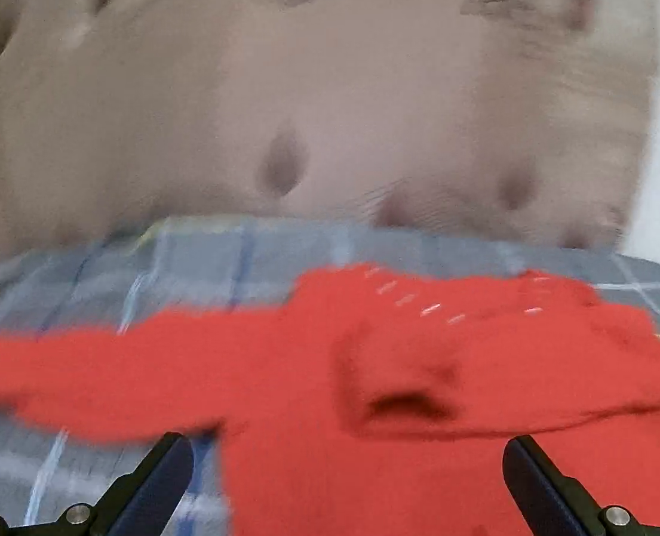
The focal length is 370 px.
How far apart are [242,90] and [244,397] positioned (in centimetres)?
32.7

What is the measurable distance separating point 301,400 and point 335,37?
1.184 ft

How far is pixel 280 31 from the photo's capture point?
339 mm

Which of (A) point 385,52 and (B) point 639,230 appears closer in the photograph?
(A) point 385,52

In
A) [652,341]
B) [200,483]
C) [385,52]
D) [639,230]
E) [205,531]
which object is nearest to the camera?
[205,531]

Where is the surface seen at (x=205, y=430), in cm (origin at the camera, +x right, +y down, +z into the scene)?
(-7.2, 8.9, 18.4)

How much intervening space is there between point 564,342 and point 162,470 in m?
0.305

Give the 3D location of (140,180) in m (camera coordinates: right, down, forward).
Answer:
(-0.233, -0.116, 0.404)

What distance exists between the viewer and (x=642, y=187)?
41.3 centimetres

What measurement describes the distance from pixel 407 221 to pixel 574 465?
0.340 m

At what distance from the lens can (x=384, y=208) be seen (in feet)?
1.444

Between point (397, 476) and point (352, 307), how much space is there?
152 millimetres

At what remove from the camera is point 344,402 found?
0.202m

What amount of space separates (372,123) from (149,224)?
0.971ft

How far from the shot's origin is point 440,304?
307mm

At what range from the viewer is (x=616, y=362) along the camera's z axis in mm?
227

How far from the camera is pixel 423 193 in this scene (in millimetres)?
428

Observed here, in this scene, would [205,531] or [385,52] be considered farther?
[385,52]

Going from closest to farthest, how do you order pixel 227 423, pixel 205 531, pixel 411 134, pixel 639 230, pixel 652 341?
pixel 205 531 → pixel 227 423 → pixel 652 341 → pixel 411 134 → pixel 639 230

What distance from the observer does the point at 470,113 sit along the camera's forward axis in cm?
36.9

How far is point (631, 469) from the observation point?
0.142 meters

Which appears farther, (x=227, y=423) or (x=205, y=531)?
(x=227, y=423)

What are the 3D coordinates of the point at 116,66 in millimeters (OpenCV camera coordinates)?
(-239, -239, 320)
